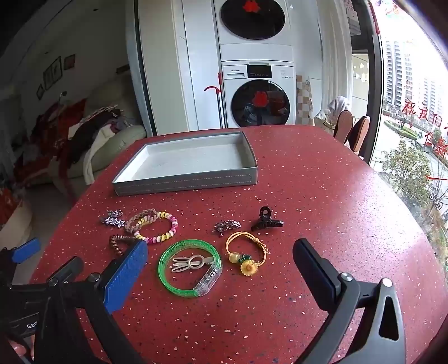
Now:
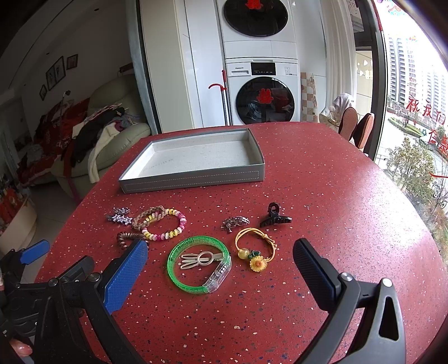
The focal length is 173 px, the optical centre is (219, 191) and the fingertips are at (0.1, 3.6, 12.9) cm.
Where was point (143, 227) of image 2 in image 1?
[135, 230]
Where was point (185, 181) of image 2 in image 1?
[178, 184]
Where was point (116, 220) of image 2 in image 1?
[109, 222]
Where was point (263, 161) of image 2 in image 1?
[256, 165]
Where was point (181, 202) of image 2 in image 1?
[174, 205]
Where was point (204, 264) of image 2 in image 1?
[195, 267]
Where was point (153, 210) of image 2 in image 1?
[146, 213]
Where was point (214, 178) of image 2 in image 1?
[206, 181]
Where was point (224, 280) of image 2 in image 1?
[215, 284]
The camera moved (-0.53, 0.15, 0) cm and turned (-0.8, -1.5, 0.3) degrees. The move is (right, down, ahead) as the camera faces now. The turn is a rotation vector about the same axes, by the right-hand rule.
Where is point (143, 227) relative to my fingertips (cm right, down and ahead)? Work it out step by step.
In image 1: (135, 230)
Lens distortion: too large to triangulate
Depth by eye: about 24.0 cm
Right of the camera: about -11.5 cm
Down from the camera: about 5.6 cm
Offset = (right, down, depth) - fingertips = (-11.5, 5.6, 24.0) - (0.1, 3.6, 12.9) = (-11.6, 2.0, 11.1) cm
Is that point where the fingertips would close? no
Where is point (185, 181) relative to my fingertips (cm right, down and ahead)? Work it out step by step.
In image 1: (178, 184)
Lens distortion: small
Without the rotation = (178, 184) rotated by (0.8, 1.5, -0.3) degrees = (183, 182)
Parallax in x = 183 - 185 = -2 px, too small to triangulate
Depth by eye: about 30.9 cm
Right of the camera = (x - centre x) * depth / focal length = (185 - 219) * 30.9 / 173 = -6.1 cm
Down from the camera = (y - centre y) * depth / focal length = (181 - 191) * 30.9 / 173 = -1.8 cm
Offset = (right, down, depth) - fingertips = (-6.1, -1.8, 30.9) - (0.1, 3.6, 12.9) = (-6.2, -5.4, 18.0) cm
Is that point where the fingertips would close? no
